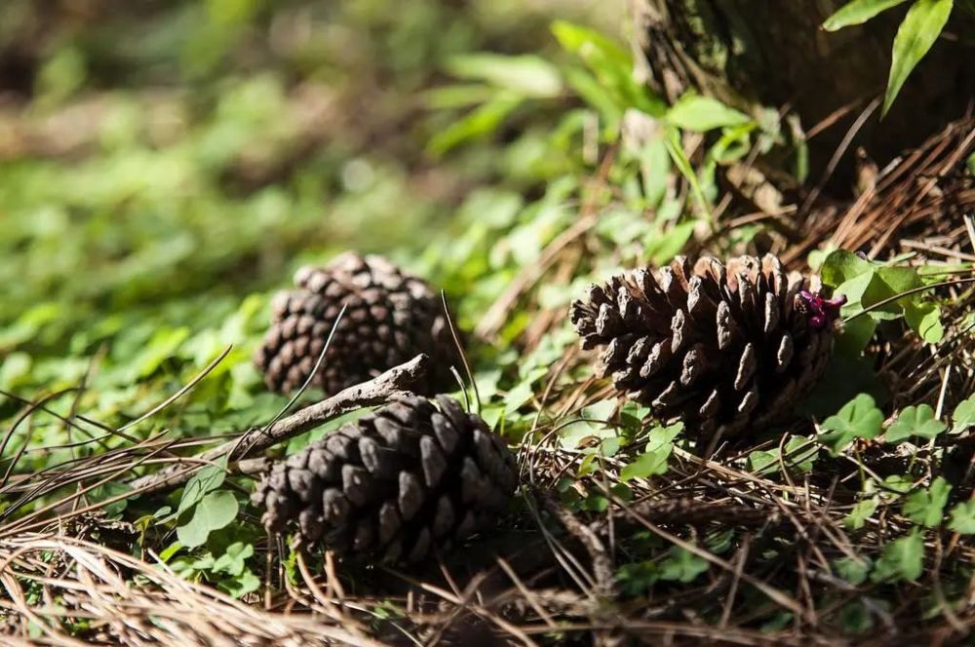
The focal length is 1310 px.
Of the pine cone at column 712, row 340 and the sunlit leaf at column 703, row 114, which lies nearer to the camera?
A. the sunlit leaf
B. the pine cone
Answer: B
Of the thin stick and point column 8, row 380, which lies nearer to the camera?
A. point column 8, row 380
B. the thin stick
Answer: B
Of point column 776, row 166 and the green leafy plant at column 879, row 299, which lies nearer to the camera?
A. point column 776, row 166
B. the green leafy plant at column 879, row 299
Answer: B
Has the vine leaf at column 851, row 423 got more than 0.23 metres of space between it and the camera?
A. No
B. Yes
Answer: B
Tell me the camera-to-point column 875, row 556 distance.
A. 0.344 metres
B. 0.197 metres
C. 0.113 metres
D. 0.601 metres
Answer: A
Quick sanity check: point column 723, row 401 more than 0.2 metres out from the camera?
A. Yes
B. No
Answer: A
